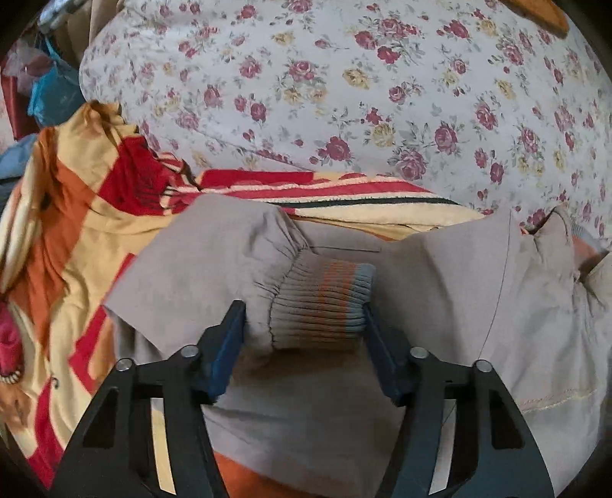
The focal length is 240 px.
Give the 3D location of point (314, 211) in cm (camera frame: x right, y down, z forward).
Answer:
(1.0, -3.6, 21.1)

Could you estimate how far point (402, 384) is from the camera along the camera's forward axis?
64mm

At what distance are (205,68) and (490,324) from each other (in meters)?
0.37

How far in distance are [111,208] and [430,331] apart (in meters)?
0.34

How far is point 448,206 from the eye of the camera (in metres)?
0.20

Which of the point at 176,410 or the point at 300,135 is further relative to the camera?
the point at 300,135

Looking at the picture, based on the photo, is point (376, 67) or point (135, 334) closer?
point (135, 334)

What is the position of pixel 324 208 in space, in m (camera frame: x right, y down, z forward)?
(0.019, -0.038, 0.211)

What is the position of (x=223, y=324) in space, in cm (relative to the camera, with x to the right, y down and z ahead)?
(-3.4, 3.1, 9.3)

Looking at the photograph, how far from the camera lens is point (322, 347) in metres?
0.11

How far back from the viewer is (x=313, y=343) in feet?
0.35

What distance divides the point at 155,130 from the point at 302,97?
0.21 metres

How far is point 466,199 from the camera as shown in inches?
7.74

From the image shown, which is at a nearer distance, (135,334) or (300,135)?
(135,334)

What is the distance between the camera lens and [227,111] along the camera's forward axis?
0.22 m

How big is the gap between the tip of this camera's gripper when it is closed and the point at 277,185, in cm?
13.9

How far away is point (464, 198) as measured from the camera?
7.75 inches

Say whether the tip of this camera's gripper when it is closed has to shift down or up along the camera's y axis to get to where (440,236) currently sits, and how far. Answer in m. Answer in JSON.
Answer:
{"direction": "up", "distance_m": 0.045}

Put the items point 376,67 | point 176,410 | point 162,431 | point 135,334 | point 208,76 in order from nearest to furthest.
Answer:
1. point 176,410
2. point 162,431
3. point 135,334
4. point 376,67
5. point 208,76

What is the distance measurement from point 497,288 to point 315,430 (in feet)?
0.43

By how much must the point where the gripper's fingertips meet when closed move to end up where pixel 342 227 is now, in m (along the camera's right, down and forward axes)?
(0.032, -0.054, 0.058)

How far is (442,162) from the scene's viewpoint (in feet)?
0.62

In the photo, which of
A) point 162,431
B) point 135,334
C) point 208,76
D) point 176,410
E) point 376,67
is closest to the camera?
point 176,410

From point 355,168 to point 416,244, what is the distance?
0.10m

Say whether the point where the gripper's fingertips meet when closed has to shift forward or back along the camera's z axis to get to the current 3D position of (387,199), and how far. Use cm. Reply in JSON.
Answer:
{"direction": "forward", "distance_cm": 7.5}

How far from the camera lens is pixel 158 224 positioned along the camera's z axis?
0.23 m

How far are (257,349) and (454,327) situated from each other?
4.15 inches
